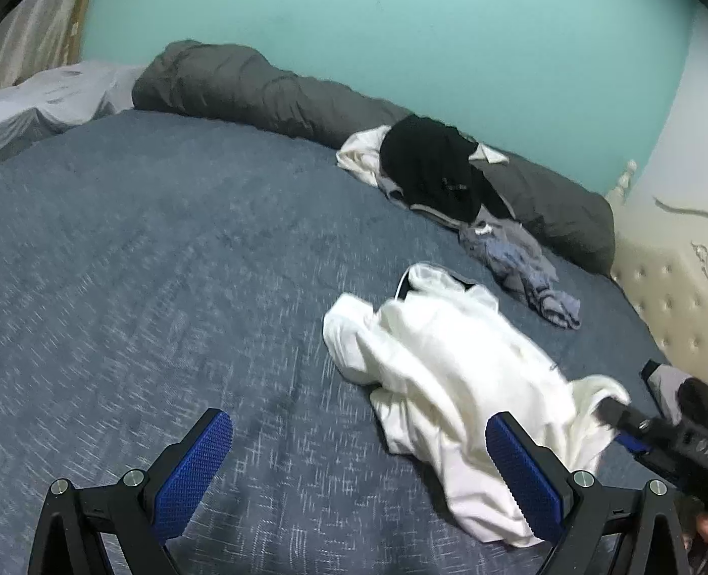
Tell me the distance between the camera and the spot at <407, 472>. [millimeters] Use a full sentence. Seen from the camera, the spot at <407, 472> lies at a depth of 213 millimetres.
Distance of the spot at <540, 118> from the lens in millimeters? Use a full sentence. The range from the camera to the spot at <540, 118> is 968 millimetres.
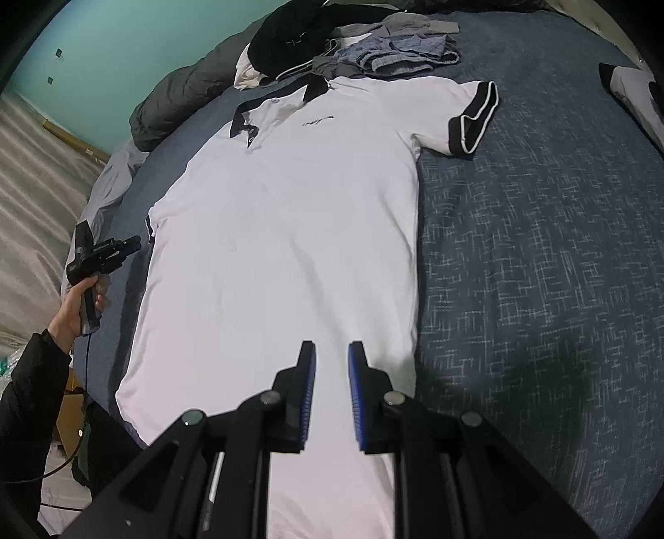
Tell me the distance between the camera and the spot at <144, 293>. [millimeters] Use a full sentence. Seen from the camera, the spot at <144, 293> lies at a depth of 409 millimetres.
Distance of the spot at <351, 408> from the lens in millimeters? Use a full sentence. The range from the camera to the spot at <351, 408> is 171 millimetres.
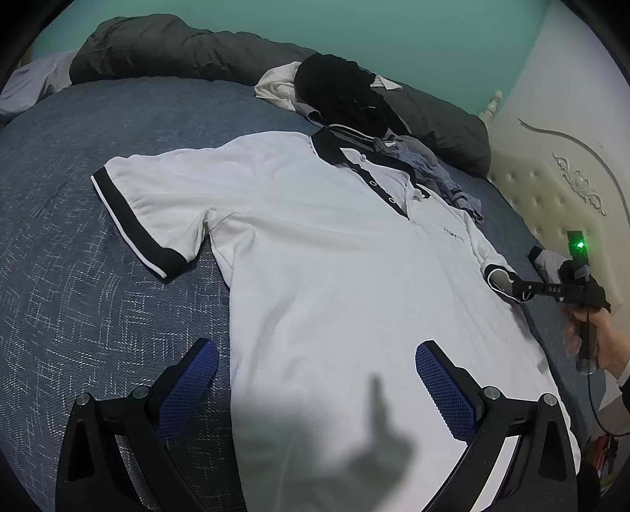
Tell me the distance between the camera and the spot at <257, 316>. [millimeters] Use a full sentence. Seen from the camera, the spot at <257, 316> lies at a depth of 139 millimetres.
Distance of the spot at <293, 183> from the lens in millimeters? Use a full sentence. The range from the camera to the spot at <293, 183> is 258 millimetres.
